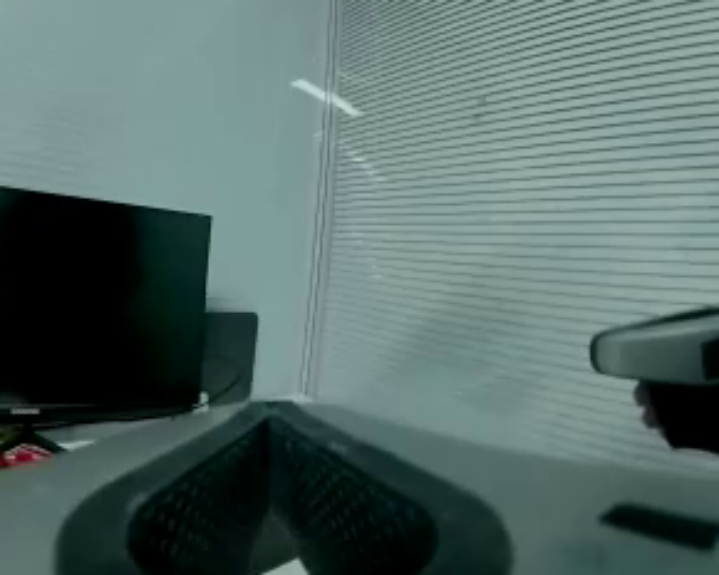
Give me the depth of the spot at pixel <440, 169>. In millimetres, please.
The depth is 907 mm.
please estimate depth for the black monitor
In millimetres, please. If something is missing from the image, reply "n/a".
Close to 426 mm.
Does the spot at pixel <308, 192> fall at a range of less than 600 mm from the camera? True or false?
False
